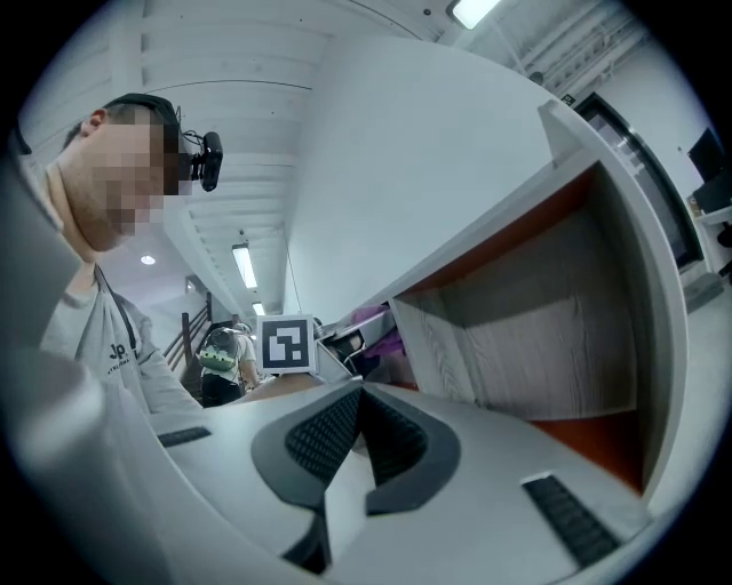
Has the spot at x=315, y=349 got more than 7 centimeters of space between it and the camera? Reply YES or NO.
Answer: YES.
